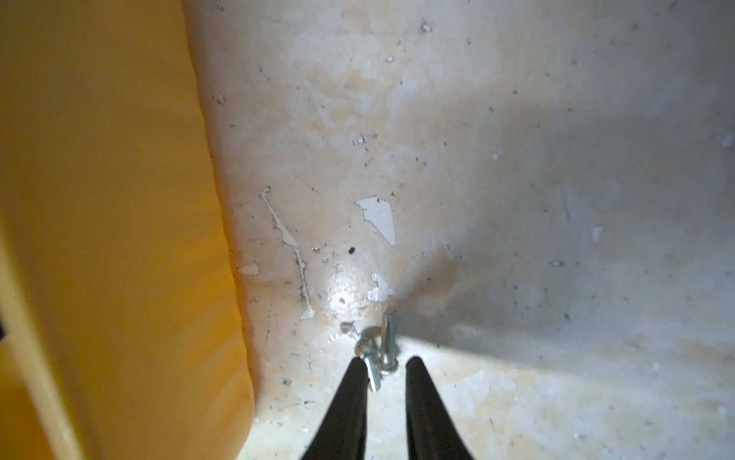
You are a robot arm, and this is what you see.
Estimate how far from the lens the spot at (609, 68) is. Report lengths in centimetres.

Looks like 8.0 centimetres.

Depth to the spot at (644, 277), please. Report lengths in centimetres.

Depth: 9.2 centimetres.

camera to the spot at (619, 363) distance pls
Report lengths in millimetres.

That's 99 millimetres.

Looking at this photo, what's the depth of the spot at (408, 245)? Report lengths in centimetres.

The depth is 10.1 centimetres.

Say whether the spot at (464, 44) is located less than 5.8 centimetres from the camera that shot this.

No.

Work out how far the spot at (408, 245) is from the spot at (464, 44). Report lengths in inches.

I'd say 2.6 inches.

